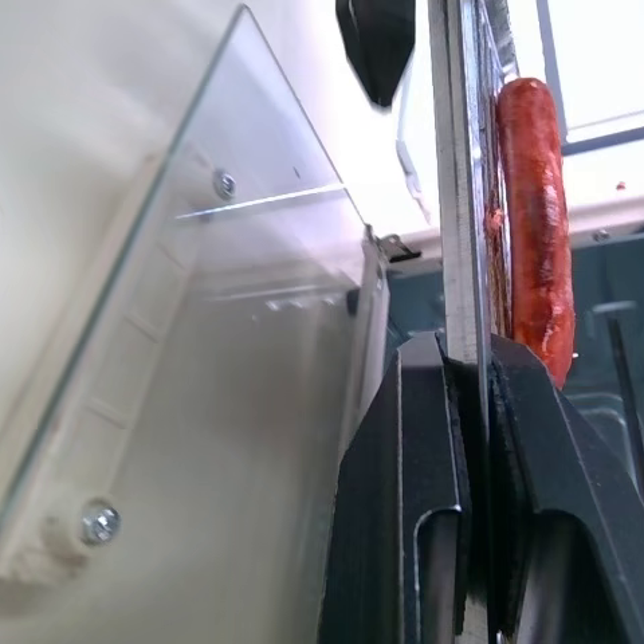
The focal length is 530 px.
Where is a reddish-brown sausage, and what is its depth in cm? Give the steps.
Pixel: (544, 307)
Opposite edges: (510, 235), (567, 231)
Span in pixels = √((567 − 510)² + (235 − 231)²) = 57 px
True span ≈ 1.3 cm
Distance from the camera = focal length × true span / span in pixels = 530 × 1.3 / 57 = 12.1 cm
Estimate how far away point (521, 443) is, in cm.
6.1
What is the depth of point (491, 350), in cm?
7.5
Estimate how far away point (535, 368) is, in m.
0.072
